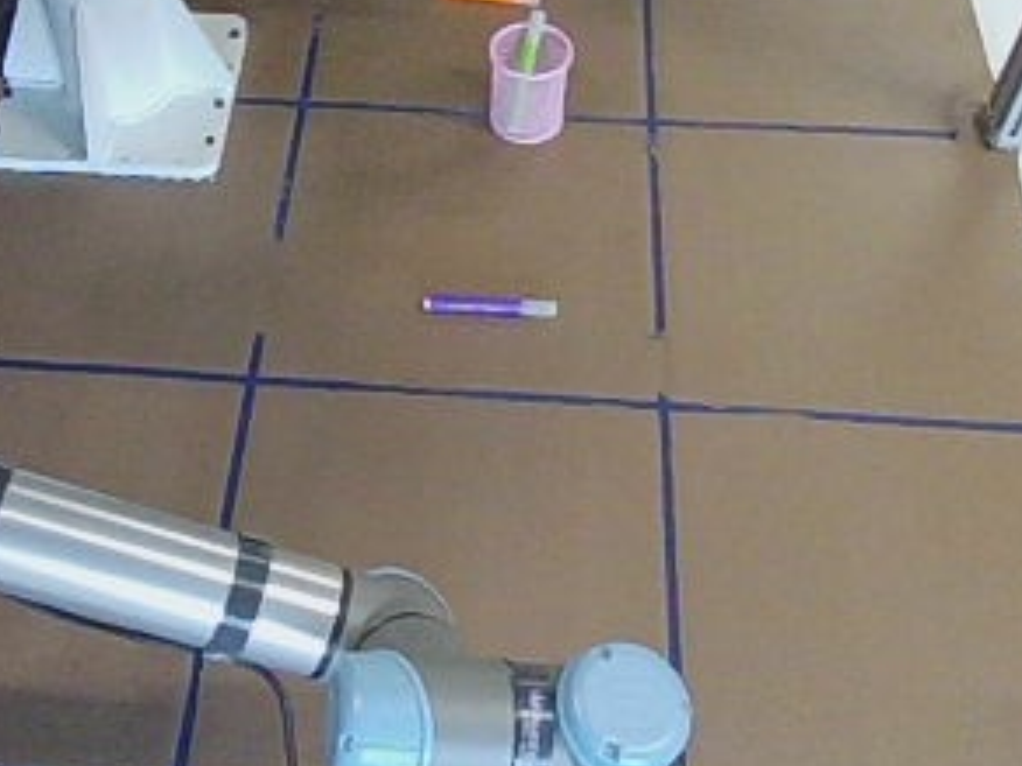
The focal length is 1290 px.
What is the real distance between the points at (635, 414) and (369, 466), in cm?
26.0
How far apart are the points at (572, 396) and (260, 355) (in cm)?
30.8
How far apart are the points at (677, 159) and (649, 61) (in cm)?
16.4
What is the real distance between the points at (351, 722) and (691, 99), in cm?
103.3
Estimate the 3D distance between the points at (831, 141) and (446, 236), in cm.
46.0
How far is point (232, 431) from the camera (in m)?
1.22
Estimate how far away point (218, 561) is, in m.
0.79
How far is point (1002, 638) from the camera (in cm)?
109.9
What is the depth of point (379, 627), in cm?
78.2
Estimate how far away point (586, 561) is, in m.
1.15
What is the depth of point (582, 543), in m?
1.15
